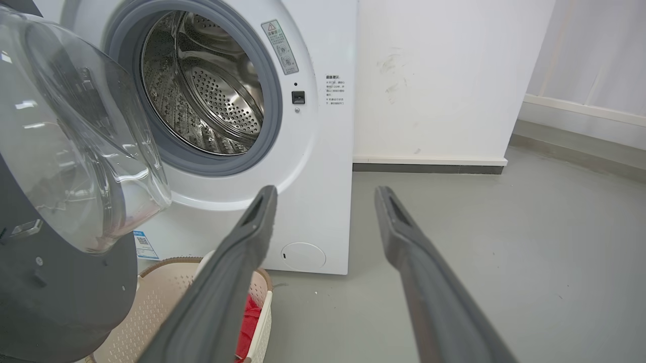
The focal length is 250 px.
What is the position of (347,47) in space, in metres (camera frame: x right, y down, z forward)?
(0.041, -0.199, 0.373)

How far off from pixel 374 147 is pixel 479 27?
55.9 centimetres

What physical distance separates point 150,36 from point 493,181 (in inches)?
49.91

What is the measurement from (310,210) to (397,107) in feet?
2.196

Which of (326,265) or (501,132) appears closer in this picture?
(326,265)

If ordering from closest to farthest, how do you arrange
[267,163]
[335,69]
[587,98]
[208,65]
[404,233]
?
[404,233]
[335,69]
[267,163]
[208,65]
[587,98]

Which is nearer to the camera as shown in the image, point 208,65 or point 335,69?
point 335,69

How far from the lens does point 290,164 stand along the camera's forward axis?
0.512 meters

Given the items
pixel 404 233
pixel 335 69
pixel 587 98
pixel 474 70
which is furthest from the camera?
pixel 587 98

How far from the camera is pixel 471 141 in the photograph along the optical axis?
1046mm

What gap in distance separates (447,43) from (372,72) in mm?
276

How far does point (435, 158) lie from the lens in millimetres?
1097

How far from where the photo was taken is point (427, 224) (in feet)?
2.824

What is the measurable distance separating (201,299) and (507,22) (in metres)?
1.160

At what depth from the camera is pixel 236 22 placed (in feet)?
1.274

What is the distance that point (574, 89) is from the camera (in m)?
1.244

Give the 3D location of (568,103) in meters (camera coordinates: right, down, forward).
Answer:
(1.327, -0.407, 1.280)

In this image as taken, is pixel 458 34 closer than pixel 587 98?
Yes

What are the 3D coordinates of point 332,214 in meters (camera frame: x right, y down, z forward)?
(0.026, 0.077, 0.551)

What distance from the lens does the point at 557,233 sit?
0.800 metres

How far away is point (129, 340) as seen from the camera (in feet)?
1.583

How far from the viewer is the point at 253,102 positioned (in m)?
0.843

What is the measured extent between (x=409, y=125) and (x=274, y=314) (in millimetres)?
851
